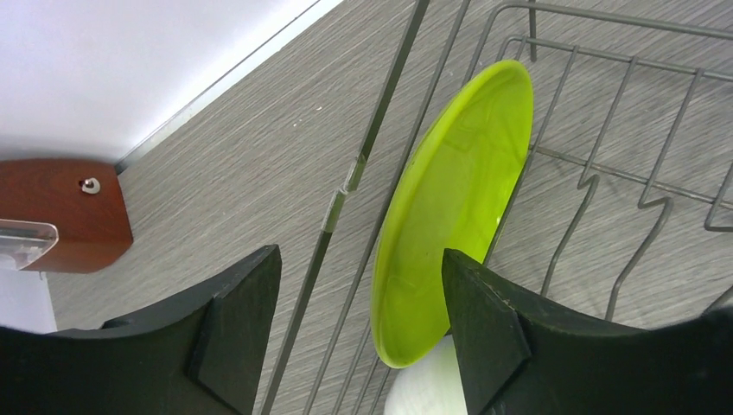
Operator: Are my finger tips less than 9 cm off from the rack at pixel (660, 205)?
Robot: No.
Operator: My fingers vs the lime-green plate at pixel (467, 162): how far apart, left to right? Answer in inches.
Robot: Right 1.8 in.
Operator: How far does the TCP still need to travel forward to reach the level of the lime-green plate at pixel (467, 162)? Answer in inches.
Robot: Approximately 1.2 in.
